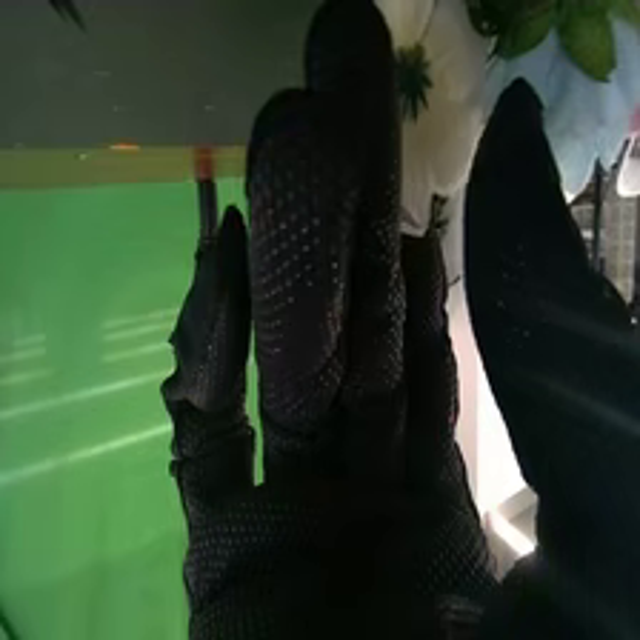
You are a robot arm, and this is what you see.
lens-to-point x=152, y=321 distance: 44.0 inches
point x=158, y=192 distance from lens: 43.1 inches
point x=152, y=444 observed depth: 45.4 inches
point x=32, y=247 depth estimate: 38.6 inches
